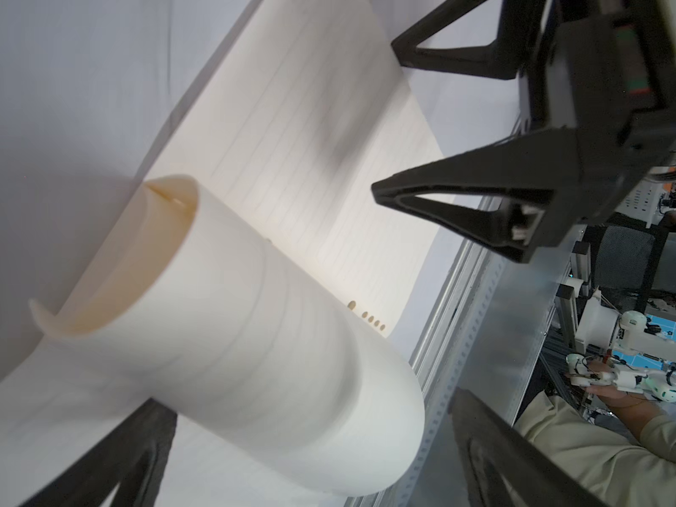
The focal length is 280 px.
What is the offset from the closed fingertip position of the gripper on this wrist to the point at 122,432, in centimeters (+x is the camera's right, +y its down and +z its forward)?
(-4.8, -0.5, -2.6)

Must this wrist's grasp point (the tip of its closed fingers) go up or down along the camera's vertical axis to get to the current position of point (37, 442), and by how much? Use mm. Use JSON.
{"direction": "down", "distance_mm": 20}

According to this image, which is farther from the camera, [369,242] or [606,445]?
[606,445]

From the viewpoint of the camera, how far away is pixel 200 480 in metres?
0.154

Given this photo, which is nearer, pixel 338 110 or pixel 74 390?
pixel 74 390

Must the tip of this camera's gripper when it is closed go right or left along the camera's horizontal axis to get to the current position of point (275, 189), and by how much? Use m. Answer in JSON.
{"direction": "left", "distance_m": 0.025}

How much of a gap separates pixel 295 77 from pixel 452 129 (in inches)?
6.65

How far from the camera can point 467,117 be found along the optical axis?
0.883 ft

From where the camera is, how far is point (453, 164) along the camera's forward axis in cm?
11.9

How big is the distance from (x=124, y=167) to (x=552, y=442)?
44.44 inches

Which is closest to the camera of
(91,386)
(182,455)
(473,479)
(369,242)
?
(473,479)

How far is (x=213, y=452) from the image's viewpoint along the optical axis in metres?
0.156

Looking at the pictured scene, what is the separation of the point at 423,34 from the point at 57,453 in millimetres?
260

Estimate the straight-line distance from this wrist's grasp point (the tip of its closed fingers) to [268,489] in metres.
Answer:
0.145

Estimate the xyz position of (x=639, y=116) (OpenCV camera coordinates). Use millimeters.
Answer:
(95, -41, 97)

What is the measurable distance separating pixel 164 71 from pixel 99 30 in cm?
2.1

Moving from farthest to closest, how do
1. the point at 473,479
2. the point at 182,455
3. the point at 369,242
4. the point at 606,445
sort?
the point at 606,445, the point at 369,242, the point at 182,455, the point at 473,479

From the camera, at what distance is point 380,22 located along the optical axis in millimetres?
172

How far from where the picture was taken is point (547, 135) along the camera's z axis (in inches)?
4.17

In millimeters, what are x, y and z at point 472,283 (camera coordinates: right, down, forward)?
(161, 33, 359)

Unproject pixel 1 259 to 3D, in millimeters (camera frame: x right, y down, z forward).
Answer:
(-111, 2, 85)

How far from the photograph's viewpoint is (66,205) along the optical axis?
0.093 m

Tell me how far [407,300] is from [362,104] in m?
0.159

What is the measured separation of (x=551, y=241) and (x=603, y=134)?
4.4cm

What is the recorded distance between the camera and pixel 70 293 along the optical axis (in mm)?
99

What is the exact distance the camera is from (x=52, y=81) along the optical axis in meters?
0.084

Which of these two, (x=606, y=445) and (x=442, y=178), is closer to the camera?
(x=442, y=178)
